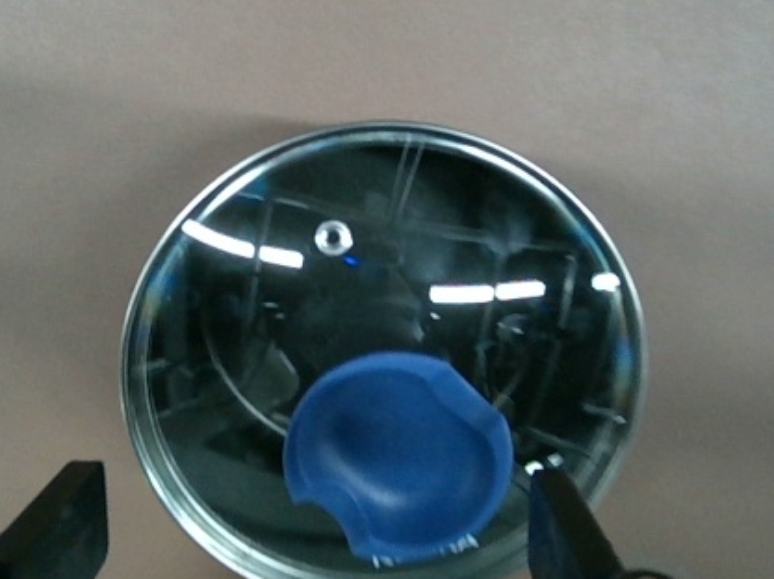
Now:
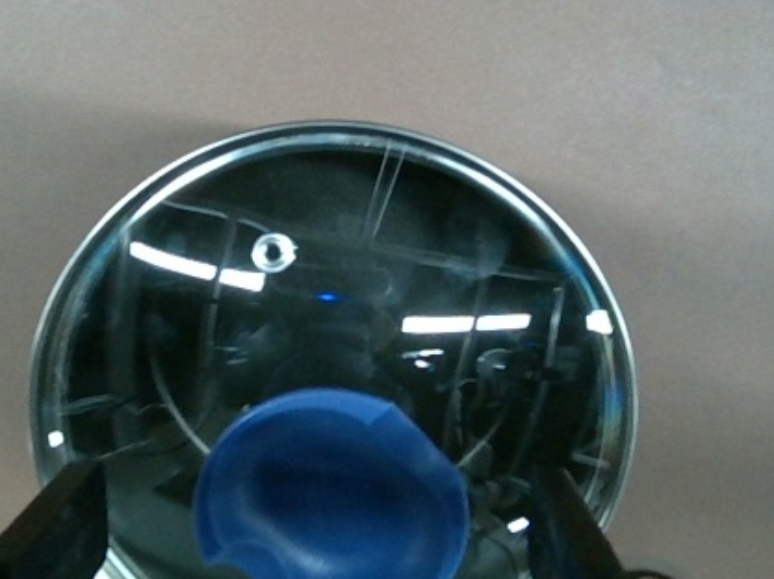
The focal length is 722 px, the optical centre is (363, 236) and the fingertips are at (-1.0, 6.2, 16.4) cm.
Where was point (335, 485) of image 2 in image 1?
[399, 432]
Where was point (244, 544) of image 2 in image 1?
[324, 484]
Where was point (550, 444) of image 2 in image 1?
[564, 394]
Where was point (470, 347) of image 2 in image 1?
[492, 314]
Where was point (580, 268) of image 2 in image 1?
[594, 239]
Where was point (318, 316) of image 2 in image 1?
[374, 290]
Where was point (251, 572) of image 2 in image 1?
[330, 507]
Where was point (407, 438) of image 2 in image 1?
[460, 391]
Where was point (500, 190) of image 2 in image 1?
[524, 175]
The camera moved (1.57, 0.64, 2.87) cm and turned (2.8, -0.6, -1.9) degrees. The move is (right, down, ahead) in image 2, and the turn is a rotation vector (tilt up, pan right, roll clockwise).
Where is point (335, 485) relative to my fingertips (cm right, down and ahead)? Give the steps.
Same point in image 1: (399, 432)
Lens distortion: small
Corrected for the turn = (399, 432) rotated by (-2.8, 0.6, 1.9) degrees = (400, 472)
Parallax in x = 400 - 335 = 65 px
Pixels from centre = 400 - 363 = 37 px
Depth = (focal length × move right - pixels from centre × move ahead) / parallax = (722 × 1.57 - 37 × 2.87) / 65 = (1133.54 - 106.19) / 65 = 1027.35 / 65 = 15.8 cm
Right of the camera = (x - centre x) × depth / focal length = (335 - 363) × 15.8 / 722 = -0.6 cm
Down from the camera = (y - centre y) × depth / focal length = (485 - 236) × 15.8 / 722 = 5.4 cm
From the fingertips = (right, down, depth) - fingertips = (-0.6, 5.4, 15.8) - (-1.0, 6.2, 16.4) = (0.4, -0.8, -0.6) cm
Would closing now pinch that exact spot? yes
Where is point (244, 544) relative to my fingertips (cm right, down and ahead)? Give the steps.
Same point in image 1: (324, 484)
Lens distortion: small
Corrected for the turn = (324, 484) rotated by (-2.8, 0.6, 1.9) degrees = (322, 523)
Parallax in x = 322 - 244 = 78 px
Pixels from centre = 322 - 363 = -41 px
Depth = (focal length × move right - pixels from centre × move ahead) / parallax = (722 × 1.57 - (-41) × 2.87) / 78 = (1133.54 - (-117.67)) / 78 = 1251.21 / 78 = 16.0 cm
Right of the camera = (x - centre x) × depth / focal length = (244 - 363) × 16.0 / 722 = -2.6 cm
Down from the camera = (y - centre y) × depth / focal length = (544 - 236) × 16.0 / 722 = 6.8 cm
From the fingertips = (right, down, depth) - fingertips = (-2.6, 6.8, 16.0) - (-1.0, 6.2, 16.4) = (-1.6, 0.6, -0.4) cm
Would closing now pinch that exact spot? yes
